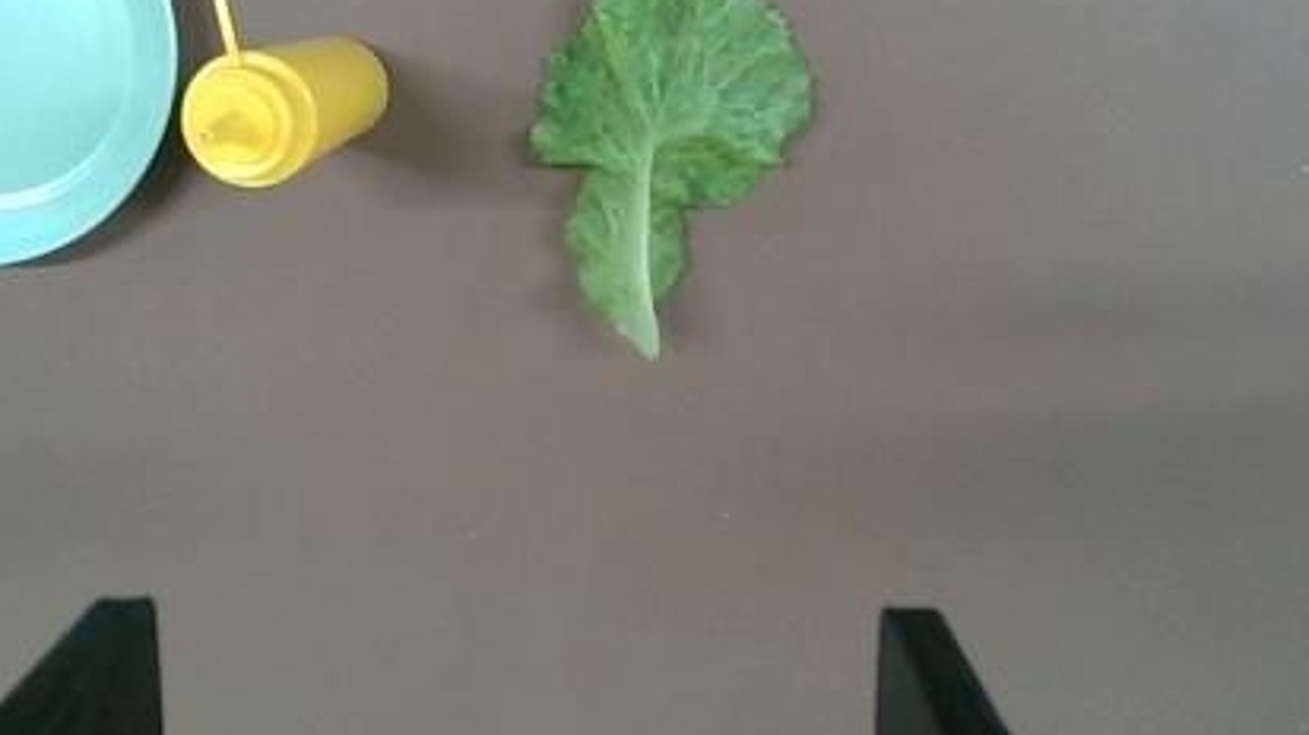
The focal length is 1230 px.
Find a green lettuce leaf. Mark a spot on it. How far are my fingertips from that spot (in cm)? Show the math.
Where the fingertips would meet: pixel (528, 635), depth ≈ 16.4 cm
Green lettuce leaf: pixel (676, 96), depth ≈ 54.4 cm
Forward = object depth - fingertip depth = 54.4 - 16.4 = 38.0 cm
Right of the fingertips ≈ 4.0 cm
Down from the fingertips ≈ -10.1 cm
Distance = sqrt(forward^2 + right^2 + down^2) = sqrt(38.0^2 + 4.0^2 + (-10.1)^2) = 39.5 cm
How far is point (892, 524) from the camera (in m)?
0.592
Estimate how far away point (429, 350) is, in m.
0.583
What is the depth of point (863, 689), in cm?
60.5
